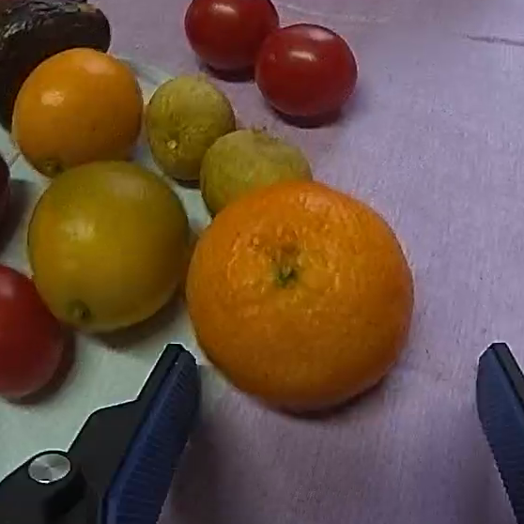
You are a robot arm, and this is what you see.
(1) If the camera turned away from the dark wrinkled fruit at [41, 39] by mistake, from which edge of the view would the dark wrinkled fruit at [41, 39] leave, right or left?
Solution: left
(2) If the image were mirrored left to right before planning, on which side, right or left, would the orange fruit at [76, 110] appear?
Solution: right
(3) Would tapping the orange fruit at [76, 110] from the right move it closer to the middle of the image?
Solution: no
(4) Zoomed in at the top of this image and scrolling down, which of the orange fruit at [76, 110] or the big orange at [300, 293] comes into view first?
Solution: the orange fruit
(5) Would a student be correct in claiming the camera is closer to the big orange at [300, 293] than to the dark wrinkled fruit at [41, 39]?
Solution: yes
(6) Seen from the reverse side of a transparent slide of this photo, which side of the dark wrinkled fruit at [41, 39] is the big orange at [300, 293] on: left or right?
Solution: left
